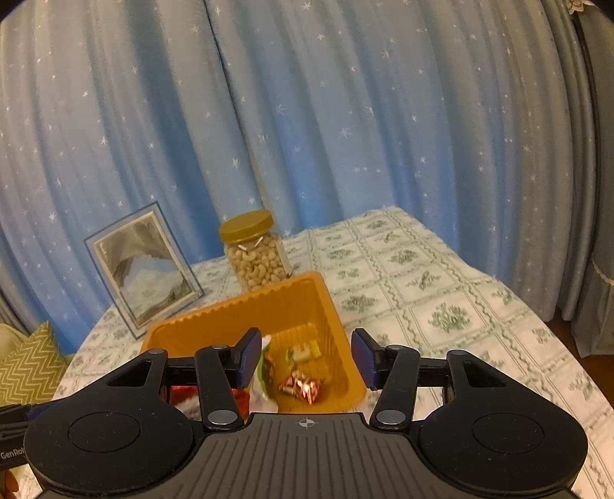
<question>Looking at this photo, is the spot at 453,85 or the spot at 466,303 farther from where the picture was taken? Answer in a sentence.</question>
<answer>The spot at 453,85 is more distant.</answer>
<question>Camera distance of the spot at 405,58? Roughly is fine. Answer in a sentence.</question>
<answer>The camera is 61 centimetres from the spot at 405,58.</answer>
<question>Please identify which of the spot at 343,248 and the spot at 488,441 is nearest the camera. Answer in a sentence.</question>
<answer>The spot at 488,441 is in front.</answer>
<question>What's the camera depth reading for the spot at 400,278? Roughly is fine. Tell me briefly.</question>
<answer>43 centimetres from the camera.</answer>
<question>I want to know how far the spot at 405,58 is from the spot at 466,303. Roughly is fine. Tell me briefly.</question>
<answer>roughly 68 centimetres</answer>
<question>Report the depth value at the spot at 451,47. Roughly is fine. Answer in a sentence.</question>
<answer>I'd estimate 53 centimetres.</answer>
